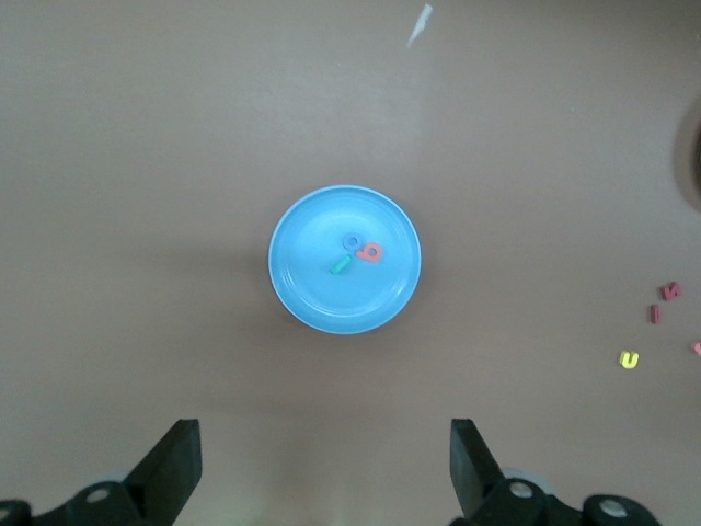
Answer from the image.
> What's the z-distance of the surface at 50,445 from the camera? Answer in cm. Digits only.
60.6
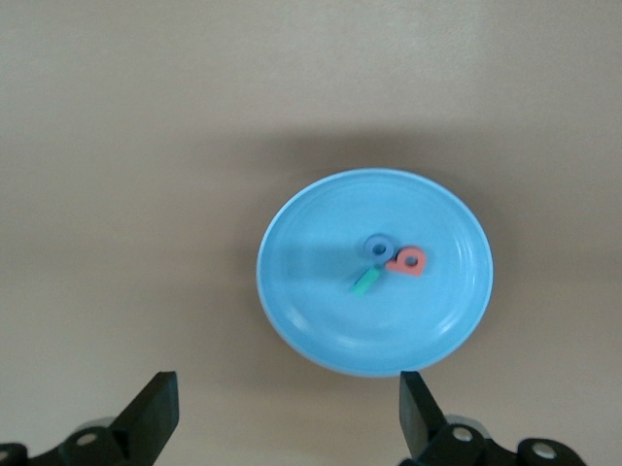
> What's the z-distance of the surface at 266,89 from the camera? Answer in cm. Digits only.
29.4
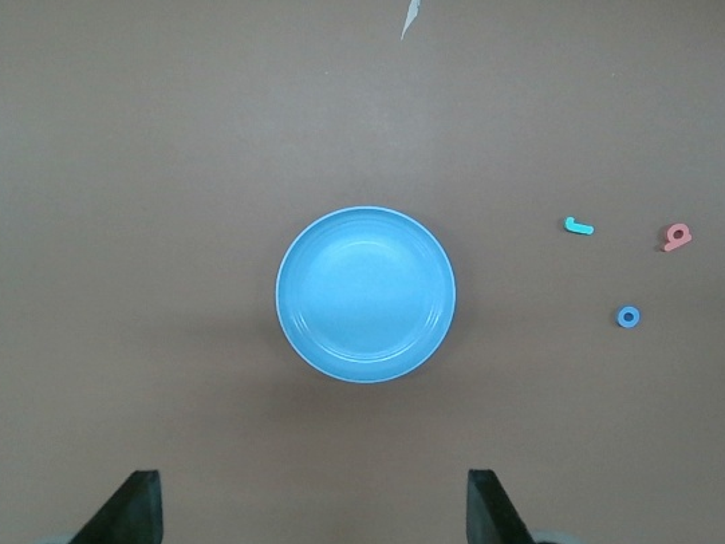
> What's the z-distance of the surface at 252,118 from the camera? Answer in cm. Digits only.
56.7
